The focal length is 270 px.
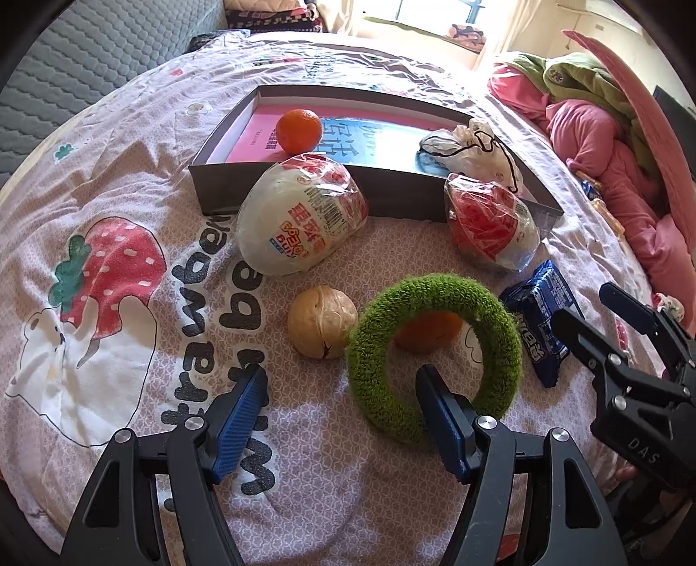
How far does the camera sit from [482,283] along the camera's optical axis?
0.518ft

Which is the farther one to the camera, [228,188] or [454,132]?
[454,132]

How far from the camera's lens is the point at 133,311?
0.110m

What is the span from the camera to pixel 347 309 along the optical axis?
11.8cm

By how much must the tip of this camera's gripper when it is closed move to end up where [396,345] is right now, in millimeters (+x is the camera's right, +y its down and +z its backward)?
(27, -11, -2)

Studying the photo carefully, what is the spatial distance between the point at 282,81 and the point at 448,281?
451mm

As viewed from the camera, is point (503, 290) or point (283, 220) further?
point (503, 290)

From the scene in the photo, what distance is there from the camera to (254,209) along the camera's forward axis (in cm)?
10.9

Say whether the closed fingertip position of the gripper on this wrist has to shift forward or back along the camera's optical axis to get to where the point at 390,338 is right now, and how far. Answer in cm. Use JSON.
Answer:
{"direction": "back", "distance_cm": 2.4}

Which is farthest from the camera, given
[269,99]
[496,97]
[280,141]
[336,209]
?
[496,97]

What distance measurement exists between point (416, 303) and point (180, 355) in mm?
109

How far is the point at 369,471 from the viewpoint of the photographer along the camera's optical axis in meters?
0.098

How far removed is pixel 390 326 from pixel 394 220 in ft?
0.304

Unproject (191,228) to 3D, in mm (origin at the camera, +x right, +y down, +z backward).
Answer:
(-92, -42, -140)

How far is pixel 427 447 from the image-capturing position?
0.343ft

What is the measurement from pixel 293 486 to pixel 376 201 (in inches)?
6.47

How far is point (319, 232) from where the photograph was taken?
0.373 feet

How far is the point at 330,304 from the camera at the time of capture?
11.7cm

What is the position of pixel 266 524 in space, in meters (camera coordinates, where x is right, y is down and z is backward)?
(-0.032, 0.094, -0.079)

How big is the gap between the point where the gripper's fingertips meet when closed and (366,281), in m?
0.048

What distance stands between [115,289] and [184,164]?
5.64 inches

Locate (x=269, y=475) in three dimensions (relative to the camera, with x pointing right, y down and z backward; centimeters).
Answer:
(-3.1, 7.3, -9.1)

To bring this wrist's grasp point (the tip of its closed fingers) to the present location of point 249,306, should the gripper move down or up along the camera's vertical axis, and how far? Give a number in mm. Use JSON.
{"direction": "up", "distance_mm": 31}

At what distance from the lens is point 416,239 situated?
167 mm

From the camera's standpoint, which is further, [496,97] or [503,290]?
[496,97]

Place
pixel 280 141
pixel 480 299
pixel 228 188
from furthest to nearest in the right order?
pixel 280 141
pixel 228 188
pixel 480 299

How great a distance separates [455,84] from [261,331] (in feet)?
2.627
